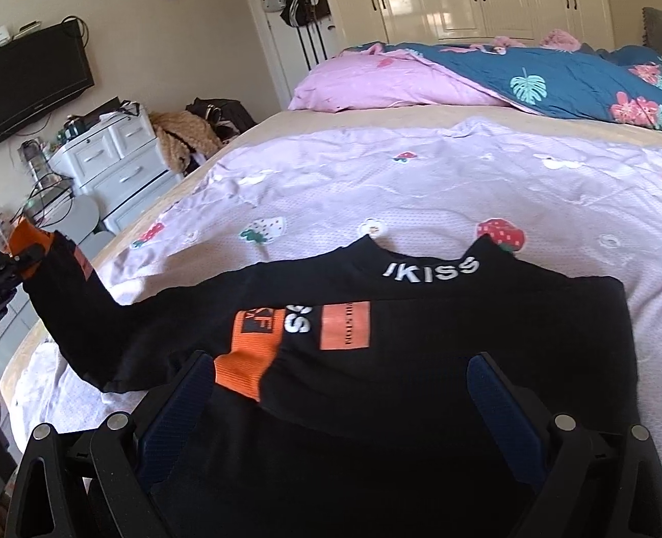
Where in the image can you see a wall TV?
(28,82)

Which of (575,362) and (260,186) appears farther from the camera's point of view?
(260,186)

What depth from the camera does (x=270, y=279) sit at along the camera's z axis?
0.329 meters

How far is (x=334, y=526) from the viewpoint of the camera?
13.7 cm

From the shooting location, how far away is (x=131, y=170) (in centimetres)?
129.2

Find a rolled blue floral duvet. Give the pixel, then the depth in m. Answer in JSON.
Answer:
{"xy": [574, 82], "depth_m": 0.562}

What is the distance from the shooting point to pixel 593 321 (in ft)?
0.588

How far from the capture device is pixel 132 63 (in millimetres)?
1417

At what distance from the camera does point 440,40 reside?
187.1 centimetres

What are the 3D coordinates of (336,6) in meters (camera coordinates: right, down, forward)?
(0.021, -2.121, 1.875)

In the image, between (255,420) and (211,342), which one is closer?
(255,420)

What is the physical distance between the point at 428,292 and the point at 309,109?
1.241 m

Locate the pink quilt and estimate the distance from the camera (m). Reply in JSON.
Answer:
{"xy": [446, 179], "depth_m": 0.432}

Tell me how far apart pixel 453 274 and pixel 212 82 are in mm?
2697

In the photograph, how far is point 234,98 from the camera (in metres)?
2.465

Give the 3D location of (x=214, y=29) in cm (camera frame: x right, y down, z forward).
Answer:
(-106.5, -213.5, 204.4)

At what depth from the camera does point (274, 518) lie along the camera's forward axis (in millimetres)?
145

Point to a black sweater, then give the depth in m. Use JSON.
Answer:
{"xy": [446, 342], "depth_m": 0.223}

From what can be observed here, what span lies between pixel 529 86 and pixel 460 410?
0.924 metres

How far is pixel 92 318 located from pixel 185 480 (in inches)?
7.85

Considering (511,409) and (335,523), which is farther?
(335,523)
